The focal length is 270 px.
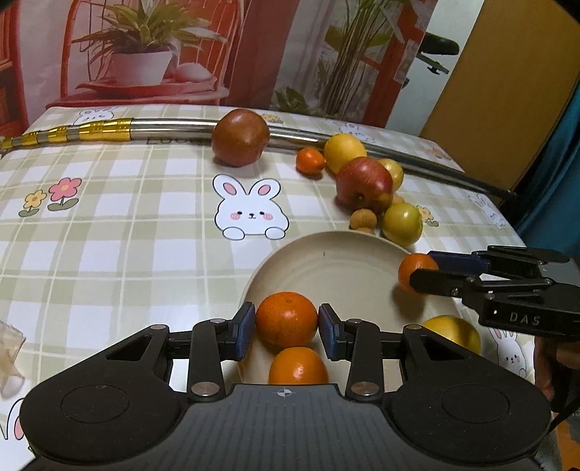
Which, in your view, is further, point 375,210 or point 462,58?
point 462,58

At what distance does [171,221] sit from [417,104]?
1059 millimetres

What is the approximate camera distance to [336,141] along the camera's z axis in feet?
1.012

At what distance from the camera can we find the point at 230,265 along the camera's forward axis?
0.683ft

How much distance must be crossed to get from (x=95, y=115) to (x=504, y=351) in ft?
2.093

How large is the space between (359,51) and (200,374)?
0.737m

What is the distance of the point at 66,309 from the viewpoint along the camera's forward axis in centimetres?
14.3

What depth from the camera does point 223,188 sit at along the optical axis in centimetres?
26.4

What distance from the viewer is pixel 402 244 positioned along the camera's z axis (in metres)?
0.260

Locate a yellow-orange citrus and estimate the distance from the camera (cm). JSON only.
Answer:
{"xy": [456, 332], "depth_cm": 14.1}

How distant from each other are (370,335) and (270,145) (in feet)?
0.965

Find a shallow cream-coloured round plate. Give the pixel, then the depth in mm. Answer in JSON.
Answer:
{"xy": [326, 261], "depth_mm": 223}

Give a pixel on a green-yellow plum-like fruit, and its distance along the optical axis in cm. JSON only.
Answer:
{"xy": [402, 223], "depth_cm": 25.4}

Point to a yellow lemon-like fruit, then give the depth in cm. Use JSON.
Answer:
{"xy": [344, 152], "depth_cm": 30.3}

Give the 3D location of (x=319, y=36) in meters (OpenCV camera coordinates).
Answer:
(0.079, -0.486, 0.491)

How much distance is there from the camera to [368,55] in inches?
21.73

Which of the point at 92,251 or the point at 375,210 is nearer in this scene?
the point at 92,251

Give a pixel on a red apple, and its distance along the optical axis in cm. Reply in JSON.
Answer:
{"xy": [364, 184], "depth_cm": 25.6}

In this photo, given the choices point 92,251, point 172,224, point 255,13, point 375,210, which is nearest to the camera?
point 92,251

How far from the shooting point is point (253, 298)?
17.3 centimetres

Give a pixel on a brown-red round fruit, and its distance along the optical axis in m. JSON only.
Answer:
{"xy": [240, 138], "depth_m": 0.256}

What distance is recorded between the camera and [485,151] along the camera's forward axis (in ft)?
1.725

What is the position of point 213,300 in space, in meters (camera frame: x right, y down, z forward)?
(-0.051, 0.039, 0.185)
